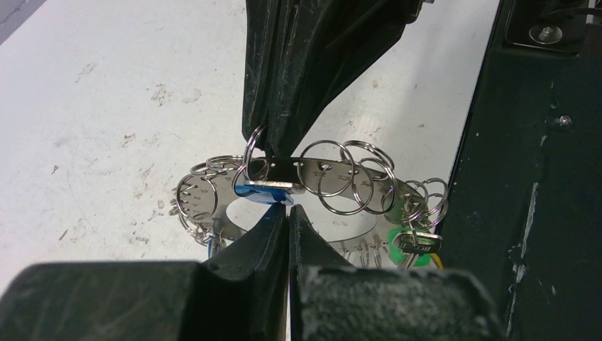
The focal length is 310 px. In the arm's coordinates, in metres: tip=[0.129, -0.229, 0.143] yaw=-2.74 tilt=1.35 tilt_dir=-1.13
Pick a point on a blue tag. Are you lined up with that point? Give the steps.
Blue tag: at (266, 195)
Spot straight below the gripper: (288, 209)
Error right in the picture ~ -0.006 m
Error up in the picture ~ -0.001 m
Picture right, in the arm's axes = (cos(yaw), sin(yaw)) = (cos(-2.74), sin(-2.74)) = (-0.920, -0.391)
Picture up, in the arm's axes = (-sin(yaw), cos(yaw)) = (0.391, -0.920)
Move = error right * picture right + error up * picture up = -0.006 * (-0.920, -0.391) + (-0.001) * (0.391, -0.920) = (0.005, 0.003) m
Goal = tip + move = (0.129, -0.229) + (0.005, 0.003) = (0.134, -0.226) m
Distance to move = sqrt(0.005**2 + 0.003**2) = 0.006 m
Lined up (within 0.02 m)? 0.006 < 0.02, so yes
